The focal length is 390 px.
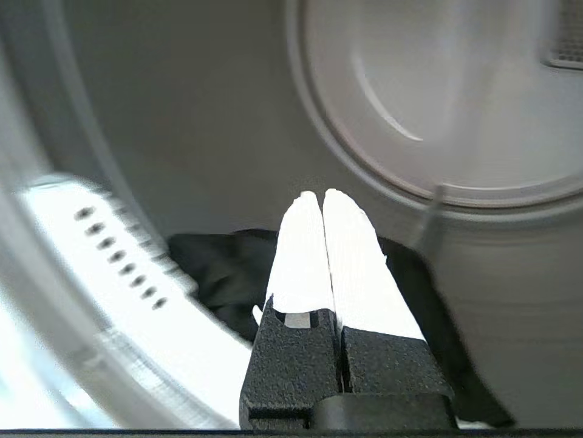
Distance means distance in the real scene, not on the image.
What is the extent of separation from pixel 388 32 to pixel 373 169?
0.242m

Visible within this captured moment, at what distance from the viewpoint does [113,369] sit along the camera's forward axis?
0.220 meters

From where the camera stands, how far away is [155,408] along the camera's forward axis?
0.216 metres

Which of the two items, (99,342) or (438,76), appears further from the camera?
(438,76)

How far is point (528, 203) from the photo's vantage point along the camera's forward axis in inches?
25.72

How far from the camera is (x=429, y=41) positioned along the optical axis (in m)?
0.682

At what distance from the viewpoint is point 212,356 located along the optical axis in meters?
0.219

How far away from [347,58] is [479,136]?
27.3cm

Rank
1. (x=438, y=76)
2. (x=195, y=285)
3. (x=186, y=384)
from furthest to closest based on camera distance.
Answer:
(x=438, y=76) → (x=195, y=285) → (x=186, y=384)

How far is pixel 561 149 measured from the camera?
622 mm

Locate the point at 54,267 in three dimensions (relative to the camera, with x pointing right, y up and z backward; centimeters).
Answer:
(-13.3, -2.7, -22.0)

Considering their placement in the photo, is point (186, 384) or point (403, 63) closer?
point (186, 384)

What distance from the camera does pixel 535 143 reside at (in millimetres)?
642

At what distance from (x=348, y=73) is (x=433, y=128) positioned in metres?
0.186

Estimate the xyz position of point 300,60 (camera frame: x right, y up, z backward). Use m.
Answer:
(0.016, 0.284, -0.710)

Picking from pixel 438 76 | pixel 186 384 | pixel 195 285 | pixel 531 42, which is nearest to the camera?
pixel 186 384

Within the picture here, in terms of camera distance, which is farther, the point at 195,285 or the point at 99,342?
the point at 195,285

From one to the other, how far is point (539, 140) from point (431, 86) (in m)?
0.198

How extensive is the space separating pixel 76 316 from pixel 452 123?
0.663 meters

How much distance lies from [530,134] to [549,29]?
0.156 meters

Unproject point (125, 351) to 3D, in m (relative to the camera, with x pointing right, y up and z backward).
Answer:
(-0.092, -0.073, -0.218)

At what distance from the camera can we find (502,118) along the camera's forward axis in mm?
661

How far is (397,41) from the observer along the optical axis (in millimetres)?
701
